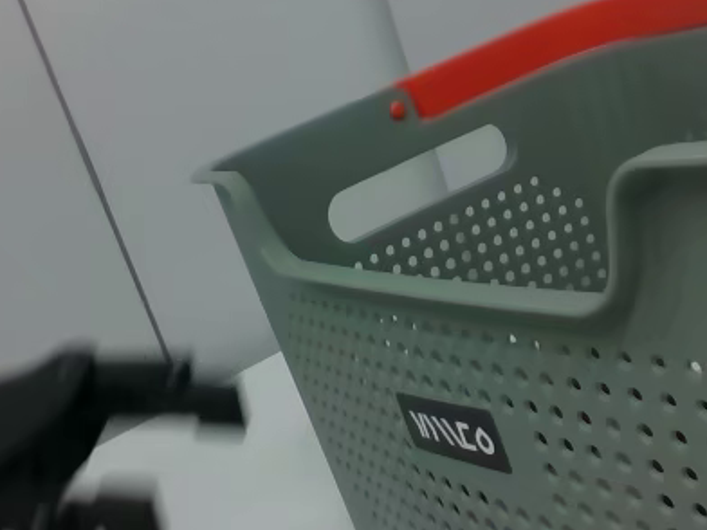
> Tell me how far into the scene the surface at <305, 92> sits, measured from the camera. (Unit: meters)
0.882 m
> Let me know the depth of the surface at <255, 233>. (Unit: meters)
0.425 m
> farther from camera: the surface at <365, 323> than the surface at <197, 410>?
nope
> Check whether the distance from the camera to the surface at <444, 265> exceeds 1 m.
nope
